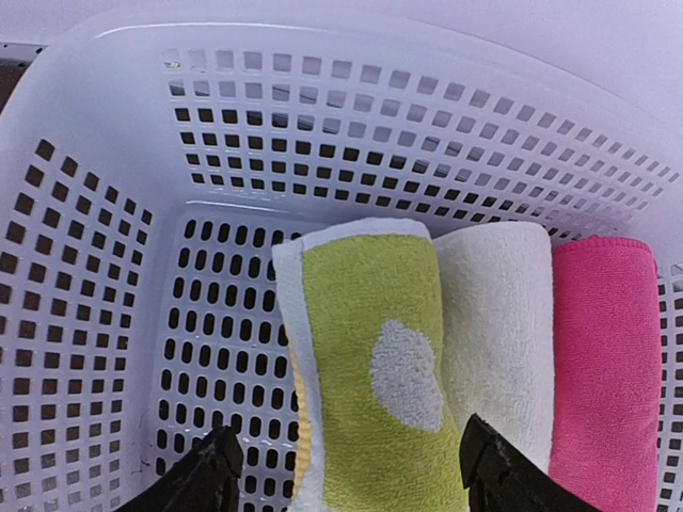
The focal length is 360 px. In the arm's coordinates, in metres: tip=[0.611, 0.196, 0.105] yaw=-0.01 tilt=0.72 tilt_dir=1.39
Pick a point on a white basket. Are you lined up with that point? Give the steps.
White basket: at (188, 138)
Going straight down, the gripper lands at: (344, 435)
Error right in the image ≈ -0.066 m
Error up in the image ≈ 0.115 m
Image right, in the arm's axes = (cos(yaw), sin(yaw)) = (cos(-0.01), sin(-0.01)) = (1.000, -0.010)
Image up, in the arm's axes = (-sin(yaw), cos(yaw)) = (0.010, 1.000)
Move = error right × image right + error up × image up = -0.066 × (1.000, -0.010) + 0.115 × (0.010, 1.000) = (-0.065, 0.116) m
Target = tip + move = (0.611, 0.196) + (-0.065, 0.116) = (0.546, 0.312) m
Length of the move = √((-0.065)² + 0.116²) = 0.133 m
Lined up (within 0.02 m)? 0.133 ≥ 0.02, so no
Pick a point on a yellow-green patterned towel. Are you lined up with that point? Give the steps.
Yellow-green patterned towel: at (359, 290)
Going straight down, the gripper lands at: (344, 435)
Error right in the image ≈ 0.006 m
Error up in the image ≈ 0.049 m
Image right, in the arm's axes = (cos(yaw), sin(yaw)) = (cos(-0.01), sin(-0.01)) = (1.000, -0.010)
Image up, in the arm's axes = (-sin(yaw), cos(yaw)) = (0.010, 1.000)
Move = error right × image right + error up × image up = 0.006 × (1.000, -0.010) + 0.049 × (0.010, 1.000) = (0.006, 0.049) m
Target = tip + move = (0.611, 0.196) + (0.006, 0.049) = (0.617, 0.245) m
Length of the move = √(0.006² + 0.049²) = 0.049 m
Lined up (within 0.02 m)? 0.049 ≥ 0.02, so no
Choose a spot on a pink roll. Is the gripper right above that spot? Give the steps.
Pink roll: at (608, 349)
Going straight down, the gripper lands at: (344, 435)
Error right in the image ≈ 0.123 m
Error up in the image ≈ 0.020 m
Image right, in the arm's axes = (cos(yaw), sin(yaw)) = (cos(-0.01), sin(-0.01)) = (1.000, -0.010)
Image up, in the arm's axes = (-sin(yaw), cos(yaw)) = (0.010, 1.000)
Move = error right × image right + error up × image up = 0.123 × (1.000, -0.010) + 0.020 × (0.010, 1.000) = (0.123, 0.019) m
Target = tip + move = (0.611, 0.196) + (0.123, 0.019) = (0.734, 0.215) m
Length of the move = √(0.123² + 0.019²) = 0.124 m
Lined up (within 0.02 m)? 0.124 ≥ 0.02, so no
